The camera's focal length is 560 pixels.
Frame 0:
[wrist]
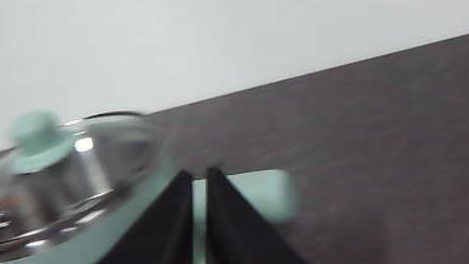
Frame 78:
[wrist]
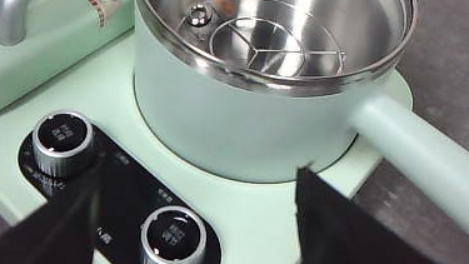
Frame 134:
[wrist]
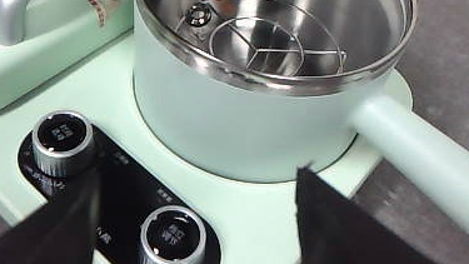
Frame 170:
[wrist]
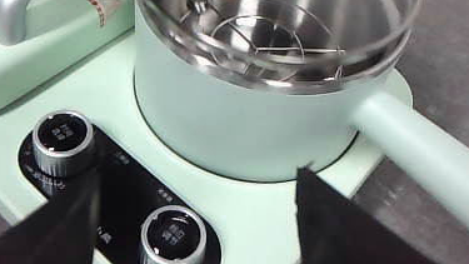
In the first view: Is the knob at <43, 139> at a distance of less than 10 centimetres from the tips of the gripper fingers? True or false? False.
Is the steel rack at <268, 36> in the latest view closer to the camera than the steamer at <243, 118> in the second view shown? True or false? False.
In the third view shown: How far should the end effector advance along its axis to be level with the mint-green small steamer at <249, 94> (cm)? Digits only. 14.4
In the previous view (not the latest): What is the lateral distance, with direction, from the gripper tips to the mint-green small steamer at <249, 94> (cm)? right 2.5
